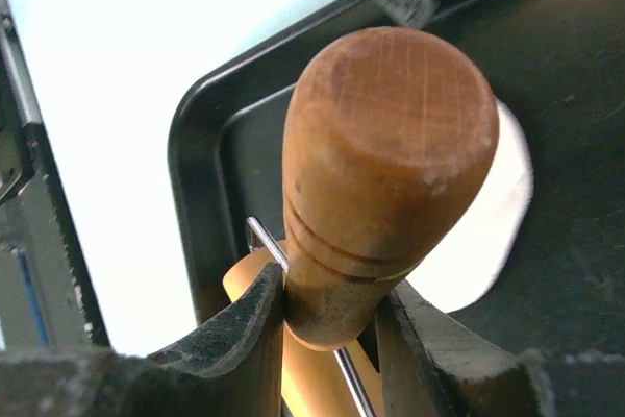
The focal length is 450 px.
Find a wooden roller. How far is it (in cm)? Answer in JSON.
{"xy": [392, 116], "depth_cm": 5.8}
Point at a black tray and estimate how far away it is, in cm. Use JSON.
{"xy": [622, 53], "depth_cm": 15.7}
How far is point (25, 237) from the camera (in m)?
0.367
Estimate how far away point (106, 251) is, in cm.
31.5
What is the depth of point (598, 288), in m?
0.162
